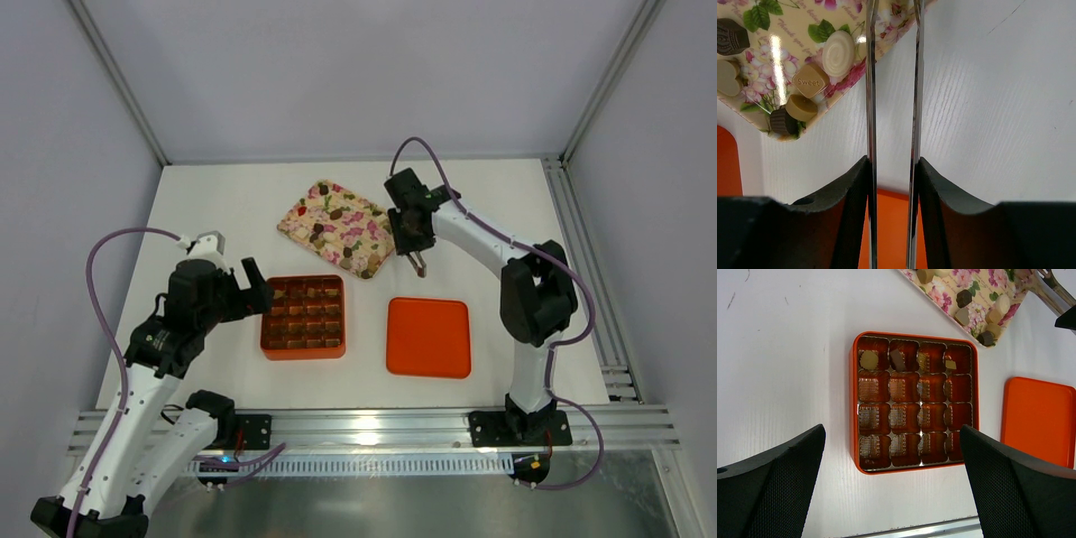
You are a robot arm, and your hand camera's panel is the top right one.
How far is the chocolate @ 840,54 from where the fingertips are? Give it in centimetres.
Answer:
Approximately 9.8 centimetres.
